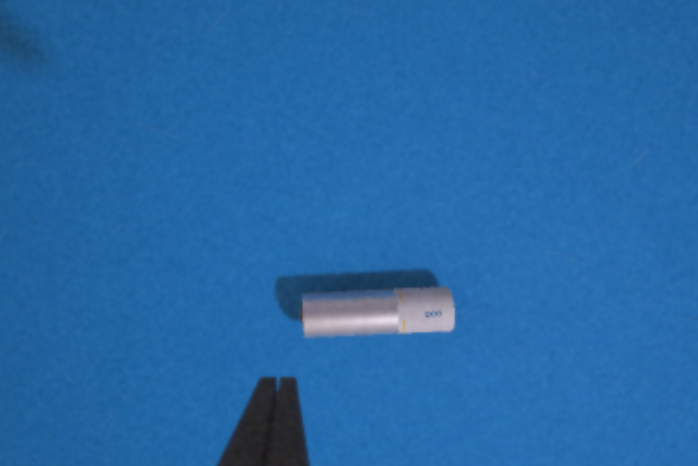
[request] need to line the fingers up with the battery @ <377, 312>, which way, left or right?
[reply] right
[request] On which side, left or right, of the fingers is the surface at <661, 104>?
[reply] right
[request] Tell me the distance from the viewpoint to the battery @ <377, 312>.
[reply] 24.6 centimeters
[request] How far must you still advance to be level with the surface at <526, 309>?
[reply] 14.7 centimeters
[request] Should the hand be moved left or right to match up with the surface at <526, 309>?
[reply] right
